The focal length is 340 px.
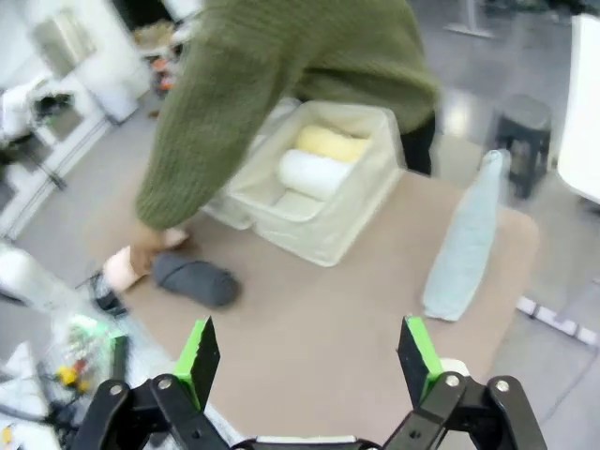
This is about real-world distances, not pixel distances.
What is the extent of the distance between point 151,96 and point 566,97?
173.04 inches

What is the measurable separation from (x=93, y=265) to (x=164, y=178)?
7.307 feet

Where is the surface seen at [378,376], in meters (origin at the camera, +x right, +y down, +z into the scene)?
(0.121, 0.224, 0.491)

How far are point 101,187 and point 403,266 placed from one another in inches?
125.54

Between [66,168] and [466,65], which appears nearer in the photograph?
[466,65]

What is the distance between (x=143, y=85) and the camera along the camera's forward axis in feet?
13.013

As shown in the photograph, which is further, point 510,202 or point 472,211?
point 510,202

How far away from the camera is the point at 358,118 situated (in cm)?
65.5

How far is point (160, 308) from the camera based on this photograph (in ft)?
2.291

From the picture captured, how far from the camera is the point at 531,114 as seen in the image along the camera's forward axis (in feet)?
4.122

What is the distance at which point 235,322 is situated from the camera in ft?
2.041

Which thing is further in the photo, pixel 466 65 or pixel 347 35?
pixel 466 65

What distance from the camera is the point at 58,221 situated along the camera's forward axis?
9.527 ft

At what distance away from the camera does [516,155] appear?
154.4cm

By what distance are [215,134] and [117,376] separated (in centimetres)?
71.4

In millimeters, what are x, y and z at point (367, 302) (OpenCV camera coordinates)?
(112, 118, 564)

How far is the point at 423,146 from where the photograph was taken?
2.618 feet

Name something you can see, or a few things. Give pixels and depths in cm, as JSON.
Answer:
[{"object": "dark grey towel", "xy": [195, 279], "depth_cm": 61.3}]
